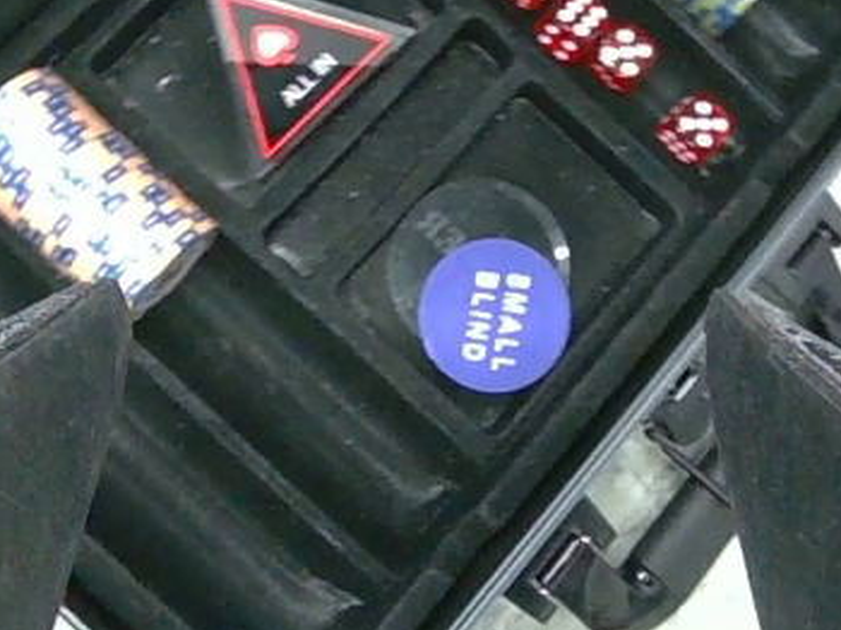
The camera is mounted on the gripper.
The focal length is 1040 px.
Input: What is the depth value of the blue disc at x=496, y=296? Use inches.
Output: about 12.8 in
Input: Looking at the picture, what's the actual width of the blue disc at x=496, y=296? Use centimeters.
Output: about 4.8 cm
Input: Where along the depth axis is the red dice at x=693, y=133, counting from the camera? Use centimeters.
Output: about 34.1 cm
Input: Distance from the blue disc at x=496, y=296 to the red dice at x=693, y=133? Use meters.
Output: about 0.085 m
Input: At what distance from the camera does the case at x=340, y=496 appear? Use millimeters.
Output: about 315 mm
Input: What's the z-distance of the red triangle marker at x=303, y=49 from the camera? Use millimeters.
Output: about 336 mm
